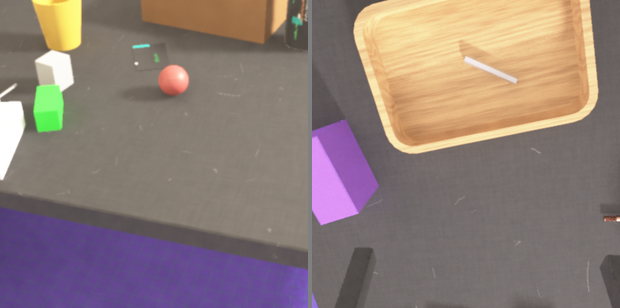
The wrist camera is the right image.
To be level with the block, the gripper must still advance 0.093 m.
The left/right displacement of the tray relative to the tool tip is 0.006 m right.
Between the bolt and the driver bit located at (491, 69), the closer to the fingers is the driver bit.
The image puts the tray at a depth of 0.233 m.
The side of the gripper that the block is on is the left.
